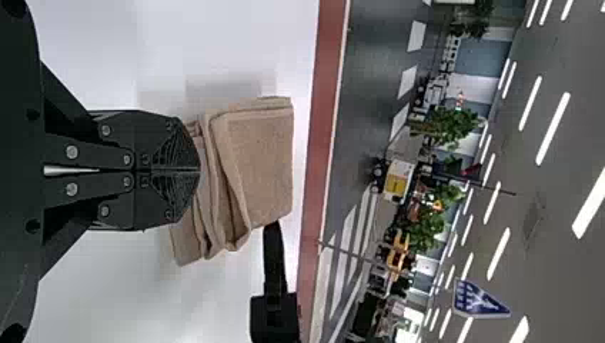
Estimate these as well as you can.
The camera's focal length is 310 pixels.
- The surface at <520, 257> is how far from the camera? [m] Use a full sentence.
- By my estimate, the surface at <520, 257> is 5.03 m from the camera.
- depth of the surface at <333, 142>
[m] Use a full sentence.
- From the viewpoint of this photo, the surface at <333, 142> is 3.48 m away.
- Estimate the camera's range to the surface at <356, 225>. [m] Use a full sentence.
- The picture puts the surface at <356, 225> at a depth of 5.63 m.
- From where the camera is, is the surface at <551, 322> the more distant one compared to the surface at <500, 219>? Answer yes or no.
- No.
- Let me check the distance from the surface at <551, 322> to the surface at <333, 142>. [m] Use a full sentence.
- Between the surface at <551, 322> and the surface at <333, 142>, the distance is 3.25 m.
